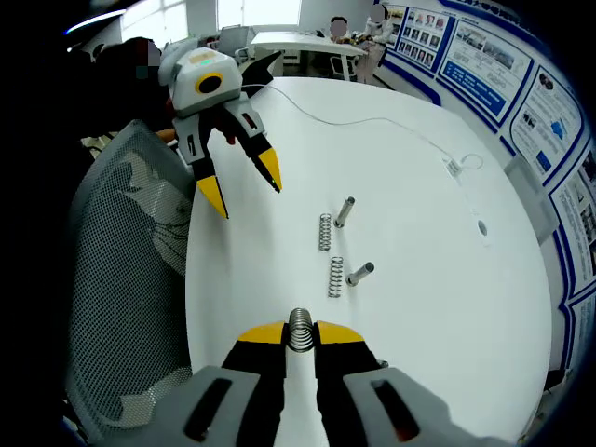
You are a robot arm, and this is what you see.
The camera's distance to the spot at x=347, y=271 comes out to 25.3 centimeters.
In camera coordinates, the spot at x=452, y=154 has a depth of 44.9 centimeters.
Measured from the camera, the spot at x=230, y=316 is 21.2 centimeters away.
